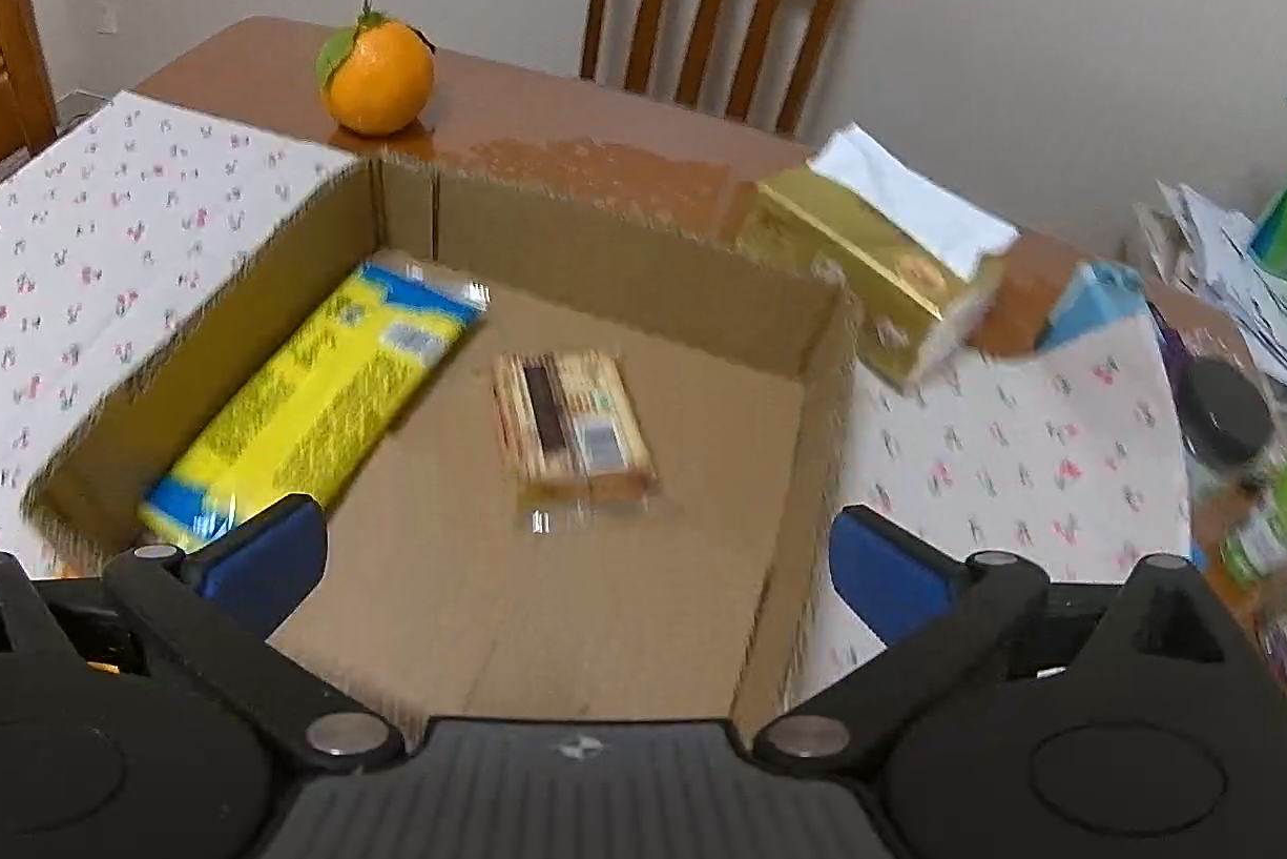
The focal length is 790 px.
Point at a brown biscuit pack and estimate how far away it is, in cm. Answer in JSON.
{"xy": [571, 429], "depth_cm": 31.9}
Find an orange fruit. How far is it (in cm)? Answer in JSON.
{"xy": [377, 88], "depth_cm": 48.8}
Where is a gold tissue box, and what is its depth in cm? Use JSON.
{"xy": [880, 277], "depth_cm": 38.2}
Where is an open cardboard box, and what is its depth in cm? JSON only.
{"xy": [806, 341], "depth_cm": 37.3}
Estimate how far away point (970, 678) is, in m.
0.07
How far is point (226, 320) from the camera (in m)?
0.31
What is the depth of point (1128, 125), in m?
1.00
